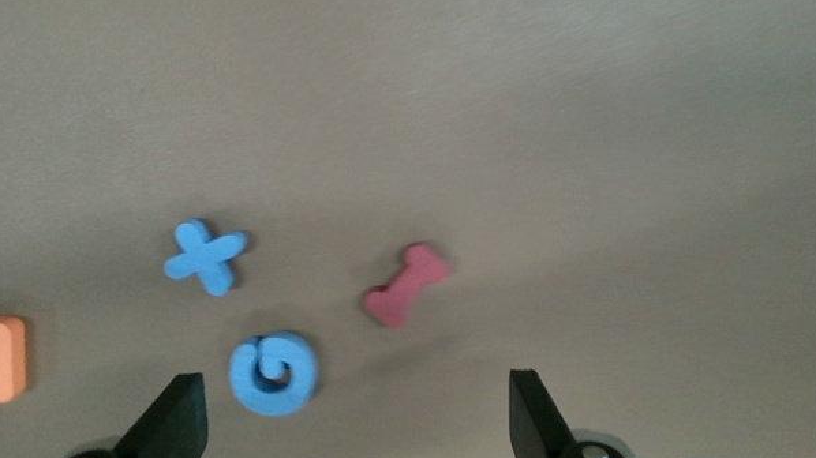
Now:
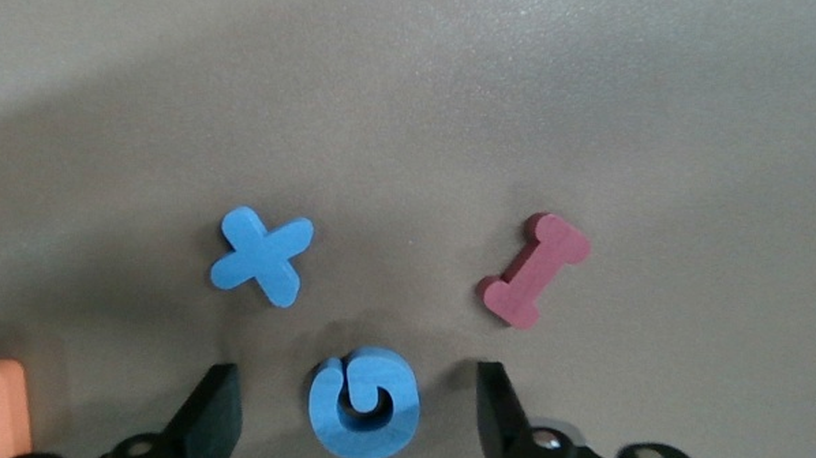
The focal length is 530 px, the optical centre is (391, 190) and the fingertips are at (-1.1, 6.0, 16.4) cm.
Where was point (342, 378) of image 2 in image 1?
[255, 352]
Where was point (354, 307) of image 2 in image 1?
[271, 300]
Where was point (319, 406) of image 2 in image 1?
[237, 372]
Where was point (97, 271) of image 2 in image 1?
[82, 257]
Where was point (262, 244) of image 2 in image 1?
[204, 249]
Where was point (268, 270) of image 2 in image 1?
[207, 268]
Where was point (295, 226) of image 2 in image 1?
[230, 238]
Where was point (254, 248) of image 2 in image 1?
[198, 251]
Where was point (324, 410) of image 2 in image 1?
[240, 375]
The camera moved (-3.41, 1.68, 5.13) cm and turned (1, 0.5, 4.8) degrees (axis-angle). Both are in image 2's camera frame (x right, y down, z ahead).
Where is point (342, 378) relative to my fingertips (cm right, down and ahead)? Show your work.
Same point in image 1: (255, 352)
Lens distortion: small
Without the rotation = (255, 352) rotated by (-1, -0.5, -4.8) degrees = (264, 374)
Shift in x = 264 − 342 = -78 px
Pixels from centre = 264 − 391 = -127 px
Depth = (focal length × move right − pixels from centre × move ahead) ÷ shift = (530 × (-3.41) − (-127) × 5.13) ÷ (-78) = (-1807.3 − (-651.51)) ÷ (-78) = -1155.79 ÷ (-78) = 14.8 cm
Right of the camera = (x − centre x) × depth ÷ focal length = (342 − 391) × 14.8 ÷ 530 = -1.4 cm
Down from the camera = (y − centre y) × depth ÷ focal length = (378 − 190) × 14.8 ÷ 530 = 5.2 cm
Offset = (right, down, depth) − fingertips = (-1.4, 5.2, 14.8) − (-1.1, 6.0, 16.4) = (-0.3, -0.8, -1.6) cm
Is that point where the fingertips would close? yes
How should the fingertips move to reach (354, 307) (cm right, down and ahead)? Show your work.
Same point in image 1: (271, 300)
Lens distortion: small
Without the rotation = (271, 300) rotated by (-1, -0.5, -4.8) degrees = (276, 320)
Shift in x = 276 − 354 = -78 px
Pixels from centre = 276 − 391 = -115 px
Depth = (focal length × move right − pixels from centre × move ahead) ÷ shift = (530 × (-3.41) − (-115) × 5.13) ÷ (-78) = (-1807.3 − (-589.95)) ÷ (-78) = -1217.35 ÷ (-78) = 15.6 cm
Right of the camera = (x − centre x) × depth ÷ focal length = (354 − 391) × 15.6 ÷ 530 = -1.1 cm
Down from the camera = (y − centre y) × depth ÷ focal length = (307 − 190) × 15.6 ÷ 530 = 3.4 cm
Offset = (right, down, depth) − fingertips = (-1.1, 3.4, 15.6) − (-1.1, 6.0, 16.4) = (0.0, -2.6, -0.8) cm
Is that point where the fingertips would close? no
